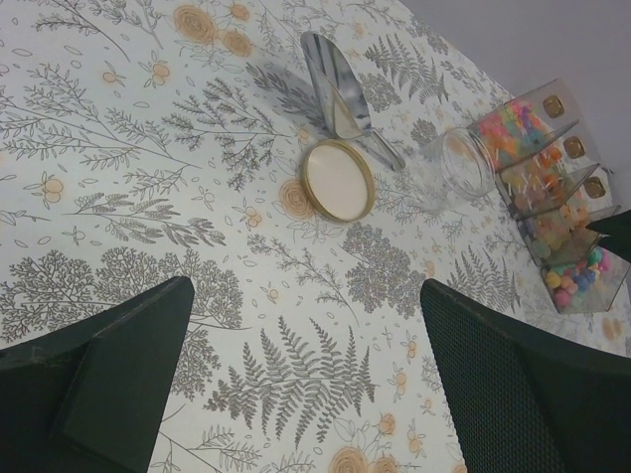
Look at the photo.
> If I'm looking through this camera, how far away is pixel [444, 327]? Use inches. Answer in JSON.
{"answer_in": 4.9}
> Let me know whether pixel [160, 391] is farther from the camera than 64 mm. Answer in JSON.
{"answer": true}
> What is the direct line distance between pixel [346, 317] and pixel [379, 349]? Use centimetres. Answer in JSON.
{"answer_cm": 4.7}
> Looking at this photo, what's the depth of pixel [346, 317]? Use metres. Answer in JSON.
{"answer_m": 0.358}
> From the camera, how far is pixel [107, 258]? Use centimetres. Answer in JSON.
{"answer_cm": 25.9}
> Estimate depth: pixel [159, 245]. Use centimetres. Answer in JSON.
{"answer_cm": 28.0}
